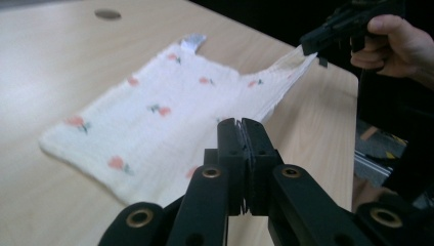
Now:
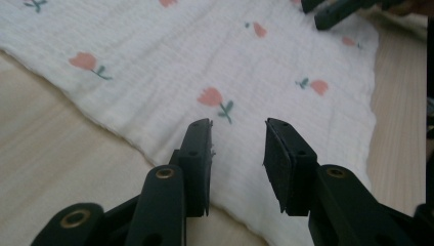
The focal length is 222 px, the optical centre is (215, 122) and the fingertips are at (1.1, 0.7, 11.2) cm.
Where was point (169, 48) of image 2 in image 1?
[167, 147]
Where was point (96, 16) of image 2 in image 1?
[121, 130]
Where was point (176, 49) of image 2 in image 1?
[172, 147]
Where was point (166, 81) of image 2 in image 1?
[167, 171]
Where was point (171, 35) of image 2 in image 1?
[168, 137]
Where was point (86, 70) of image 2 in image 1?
[118, 169]
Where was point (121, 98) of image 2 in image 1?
[141, 187]
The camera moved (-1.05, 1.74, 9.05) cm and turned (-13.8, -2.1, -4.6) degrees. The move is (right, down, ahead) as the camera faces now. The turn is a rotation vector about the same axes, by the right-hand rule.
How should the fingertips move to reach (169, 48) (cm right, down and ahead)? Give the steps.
Match in image 1: (167, 147)
Lens distortion: small
Without the rotation = (167, 147) rotated by (13.8, 2.1, 4.6) degrees = (176, 90)
Disparity in y = 90 - 48 = 42 px
Pixels from centre = 90 - 122 = -32 px
Depth = (focal length * move down - pixels from centre * move ahead) / disparity = (222 * 1.74 - (-32) * 9.05) / 42 = (386.28 - (-289.6)) / 42 = 675.88 / 42 = 16.1 cm
Right of the camera = (x - centre x) * depth / focal length = (169 - 215) * 16.1 / 222 = -3.3 cm
Down from the camera = (y - centre y) * depth / focal length = (48 - 122) * 16.1 / 222 = -5.4 cm
From the fingertips = (right, down, depth) - fingertips = (-3.3, -5.4, 16.1) - (1.1, 0.7, 11.2) = (-4.4, -6.1, 4.9) cm
Between the fingers? no
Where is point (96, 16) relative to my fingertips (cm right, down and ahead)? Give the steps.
Match in image 1: (121, 130)
Lens distortion: small
Without the rotation = (121, 130) rotated by (13.8, 2.1, 4.6) degrees = (130, 69)
Disparity in y = 69 - 16 = 53 px
Pixels from centre = 69 - 122 = -53 px
Depth = (focal length * move down - pixels from centre * move ahead) / disparity = (222 * 1.74 - (-53) * 9.05) / 53 = (386.28 - (-479.65)) / 53 = 865.93 / 53 = 16.3 cm
Right of the camera = (x - centre x) * depth / focal length = (96 - 215) * 16.3 / 222 = -8.7 cm
Down from the camera = (y - centre y) * depth / focal length = (16 - 122) * 16.3 / 222 = -7.8 cm
From the fingertips = (right, down, depth) - fingertips = (-8.7, -7.8, 16.3) - (1.1, 0.7, 11.2) = (-9.8, -8.5, 5.1) cm
Between the fingers? no
